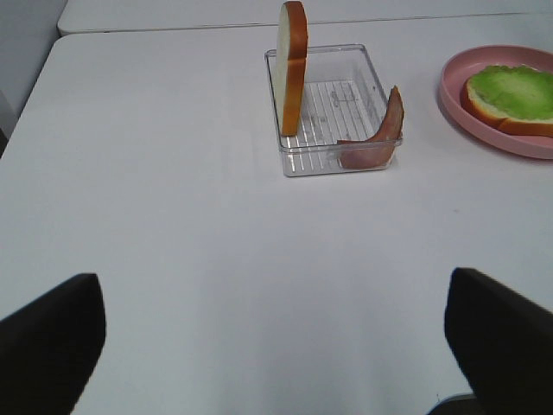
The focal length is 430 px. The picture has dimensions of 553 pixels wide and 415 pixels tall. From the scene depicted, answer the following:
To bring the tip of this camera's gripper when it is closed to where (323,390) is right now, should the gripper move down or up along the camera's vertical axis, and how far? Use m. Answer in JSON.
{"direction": "down", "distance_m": 0.127}

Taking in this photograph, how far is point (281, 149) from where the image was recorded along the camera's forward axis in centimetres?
45.7

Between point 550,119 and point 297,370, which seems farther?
point 550,119

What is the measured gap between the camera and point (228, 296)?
15.40 inches

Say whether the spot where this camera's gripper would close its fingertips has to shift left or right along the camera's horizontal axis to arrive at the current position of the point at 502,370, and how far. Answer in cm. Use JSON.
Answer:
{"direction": "right", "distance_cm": 5.1}

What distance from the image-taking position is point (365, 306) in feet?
1.262

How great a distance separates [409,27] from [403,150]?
0.289 meters

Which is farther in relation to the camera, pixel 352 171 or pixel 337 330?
pixel 352 171

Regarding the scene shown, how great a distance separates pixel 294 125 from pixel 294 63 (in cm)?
8.3

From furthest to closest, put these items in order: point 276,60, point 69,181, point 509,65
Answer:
point 509,65 → point 276,60 → point 69,181

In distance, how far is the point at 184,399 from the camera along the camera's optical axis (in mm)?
335

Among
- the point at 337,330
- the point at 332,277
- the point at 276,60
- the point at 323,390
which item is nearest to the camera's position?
the point at 323,390

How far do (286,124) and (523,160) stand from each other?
0.280 metres

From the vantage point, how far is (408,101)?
1.886 ft

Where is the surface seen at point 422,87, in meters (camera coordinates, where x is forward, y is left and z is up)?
(0.594, -0.205, 0.140)

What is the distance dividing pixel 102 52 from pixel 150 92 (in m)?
0.133

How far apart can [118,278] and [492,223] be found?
1.238 ft

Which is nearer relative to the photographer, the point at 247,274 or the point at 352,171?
the point at 247,274

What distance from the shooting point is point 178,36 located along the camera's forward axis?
0.678 m

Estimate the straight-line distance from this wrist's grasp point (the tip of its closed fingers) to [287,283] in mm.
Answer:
285

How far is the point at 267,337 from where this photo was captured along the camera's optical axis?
0.366m

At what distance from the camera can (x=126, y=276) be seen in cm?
40.5

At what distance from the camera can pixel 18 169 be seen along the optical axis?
494mm

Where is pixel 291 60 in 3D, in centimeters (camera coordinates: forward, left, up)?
(45.3, -1.8, 13.5)

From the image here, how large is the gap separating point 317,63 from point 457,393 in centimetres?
42.4

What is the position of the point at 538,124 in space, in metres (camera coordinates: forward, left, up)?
(0.507, -0.311, 0.075)

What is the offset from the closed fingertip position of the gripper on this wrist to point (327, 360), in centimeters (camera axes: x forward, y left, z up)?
(23.3, -4.4, -11.0)
